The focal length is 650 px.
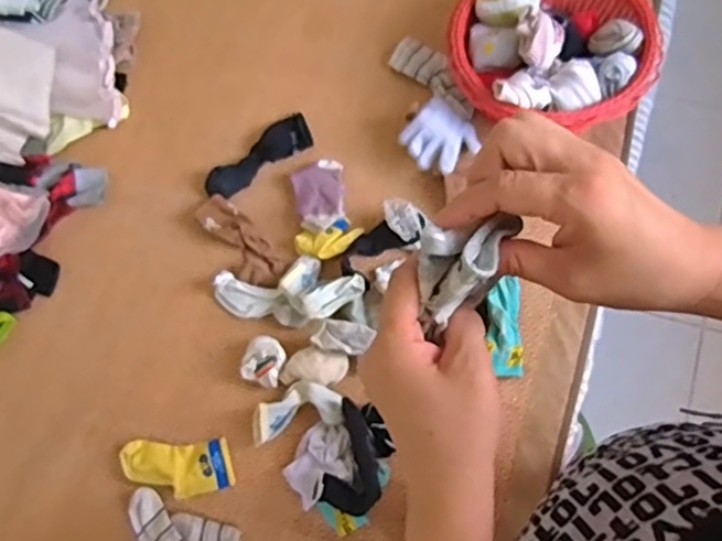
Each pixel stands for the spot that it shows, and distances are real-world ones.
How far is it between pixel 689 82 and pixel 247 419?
1205 millimetres

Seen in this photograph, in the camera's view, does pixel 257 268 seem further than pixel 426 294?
Yes

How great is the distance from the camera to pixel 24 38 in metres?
0.993

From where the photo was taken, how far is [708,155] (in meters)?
1.382

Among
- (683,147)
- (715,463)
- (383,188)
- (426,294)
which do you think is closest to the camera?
(426,294)

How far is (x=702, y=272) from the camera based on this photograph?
0.311m

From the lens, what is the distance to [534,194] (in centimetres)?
30.6

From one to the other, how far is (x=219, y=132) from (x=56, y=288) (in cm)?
33.9

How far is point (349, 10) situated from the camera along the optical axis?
3.450 feet

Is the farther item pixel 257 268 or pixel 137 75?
pixel 137 75

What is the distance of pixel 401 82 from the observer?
3.279 feet

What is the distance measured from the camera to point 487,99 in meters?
0.879

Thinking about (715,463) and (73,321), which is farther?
(73,321)

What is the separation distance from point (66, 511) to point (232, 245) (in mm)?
425

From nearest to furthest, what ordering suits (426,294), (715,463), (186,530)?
(426,294)
(715,463)
(186,530)

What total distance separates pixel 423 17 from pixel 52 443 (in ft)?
2.824

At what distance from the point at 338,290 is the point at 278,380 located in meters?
0.150

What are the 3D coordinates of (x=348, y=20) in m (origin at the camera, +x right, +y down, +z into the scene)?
(-0.019, -0.408, 1.048)

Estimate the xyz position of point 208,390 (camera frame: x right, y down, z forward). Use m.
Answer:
(-0.213, 0.168, 0.917)

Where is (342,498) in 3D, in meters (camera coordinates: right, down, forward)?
(-0.023, 0.282, 0.807)

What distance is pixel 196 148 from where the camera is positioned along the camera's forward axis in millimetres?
1000

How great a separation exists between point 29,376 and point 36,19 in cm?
55.3

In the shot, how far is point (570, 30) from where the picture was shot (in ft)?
2.942
